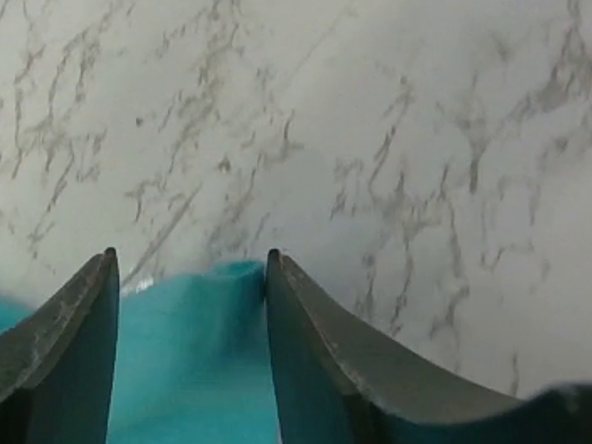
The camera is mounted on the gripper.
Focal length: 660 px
Query: Give the depth of the point at 37,121 relative to the camera. Round it. Answer in a sentence.
Result: In this image, the depth of the point at 37,121 is roughly 24 cm.
Query: Quick check: how far is the point at 4,162 from the point at 354,266? Round it. Answer in a sentence.
Result: The Euclidean distance from the point at 4,162 to the point at 354,266 measures 14 cm.
Query: Estimate how far from the lens the point at 58,169 is. Round it. Answer in a sentence.
Result: The distance from the camera to the point at 58,169 is 23 cm.
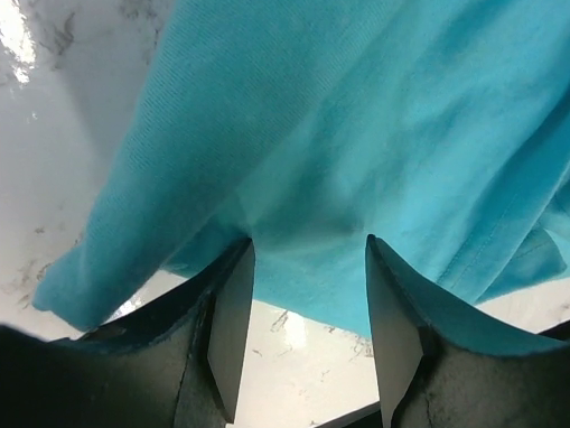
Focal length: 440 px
Query: Give the depth of the point at 300,427 relative to the camera. Round it. Answer in a sentence.
Result: In this image, the depth of the point at 300,427 is roughly 24 cm.
Query: Quick check: how far is the point at 300,427 from the point at 468,59? Round it. Answer in a sentence.
Result: The Euclidean distance from the point at 300,427 to the point at 468,59 measures 20 cm.
Query: Estimate how far from the lens the point at 101,49 is. Round it. Answer in a sentence.
Result: The distance from the camera to the point at 101,49 is 11 cm.
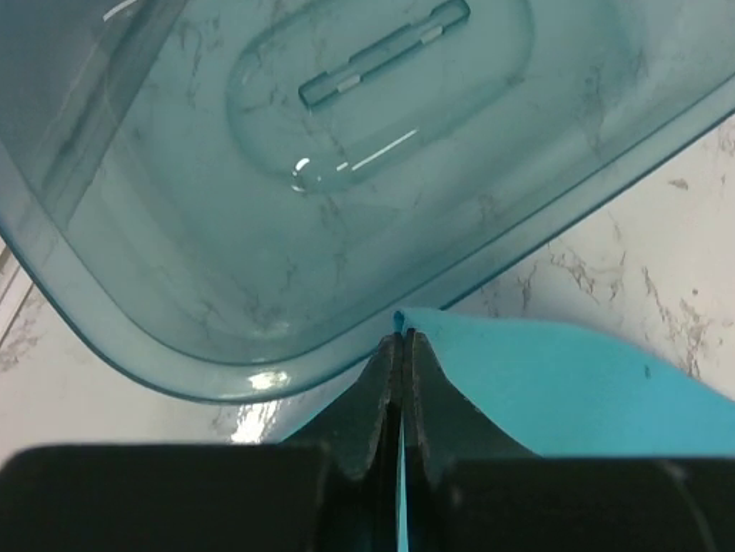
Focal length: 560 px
Query: Give the depth of the point at 76,26 relative to the camera. Round it. Answer in a sentence.
Result: In this image, the depth of the point at 76,26 is roughly 29 cm.
Query: Quick check: how far is the point at 273,231 from the point at 698,233? Round it. Answer in a sentence.
Result: The Euclidean distance from the point at 273,231 to the point at 698,233 measures 24 cm.
Query: Estimate how far from the lens the point at 200,368 is. Round it. Answer in a sentence.
Result: The distance from the camera to the point at 200,368 is 22 cm.
